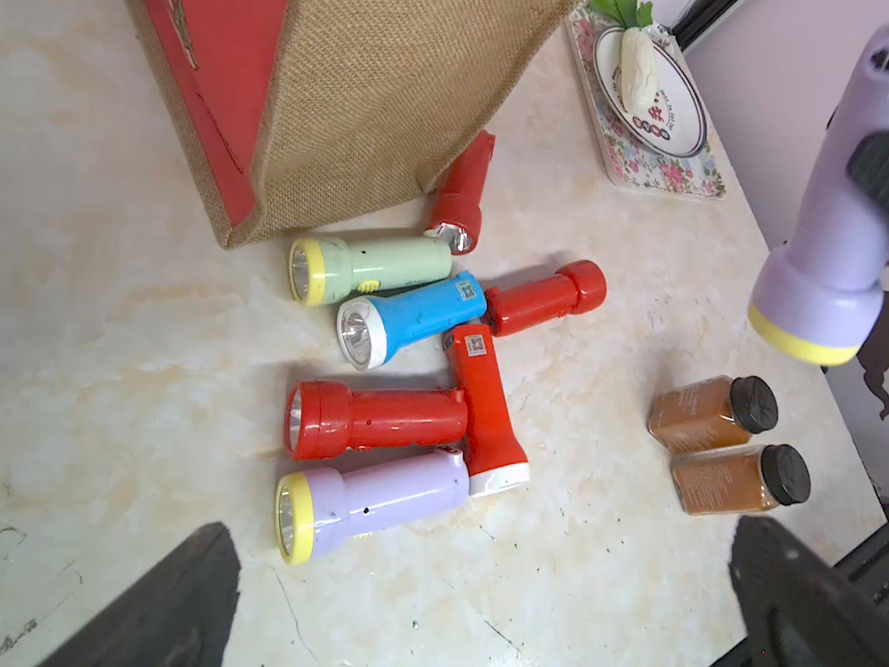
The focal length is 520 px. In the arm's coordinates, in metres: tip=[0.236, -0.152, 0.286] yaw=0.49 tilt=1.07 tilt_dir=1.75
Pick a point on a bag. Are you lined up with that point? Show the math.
Bag: pixel (342, 38)
Where the gripper would land if lowered vertically: (256, 573)
Offset right in the image ≈ -0.029 m (measured in the arm's xy plane; from this camera angle, the point appears right of the landing spot)
Offset up in the image ≈ 0.208 m
Image right, in the arm's axes = (cos(yaw), sin(yaw)) = (cos(0.49), sin(0.49)) = (0.882, 0.471)
Image up, in the arm's axes = (-sin(yaw), cos(yaw)) = (-0.471, 0.882)
Move = offset right × image right + offset up × image up = -0.029 × (0.882, 0.471) + 0.208 × (-0.471, 0.882) = (-0.124, 0.170) m
Goal = tip + move = (0.236, -0.152) + (-0.124, 0.170) = (0.112, 0.018) m
Distance to move = √((-0.124)² + 0.170²) = 0.210 m
Lined up (within 0.02 m)? 0.210 ≥ 0.02, so no
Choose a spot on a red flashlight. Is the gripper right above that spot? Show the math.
Red flashlight: pixel (575, 288)
Where the gripper would land if lowered vertically: (256, 573)
Offset right in the image ≈ 0.226 m
Offset up in the image ≈ 0.211 m
Image right, in the arm's axes = (cos(yaw), sin(yaw)) = (cos(0.49), sin(0.49)) = (0.882, 0.471)
Image up, in the arm's axes = (-sin(yaw), cos(yaw)) = (-0.471, 0.882)
Move = offset right × image right + offset up × image up = 0.226 × (0.882, 0.471) + 0.211 × (-0.471, 0.882) = (0.100, 0.293) m
Goal = tip + move = (0.236, -0.152) + (0.100, 0.293) = (0.336, 0.141) m
Distance to move = √(0.100² + 0.293²) = 0.310 m
Lined up (within 0.02 m)? 0.310 ≥ 0.02, so no
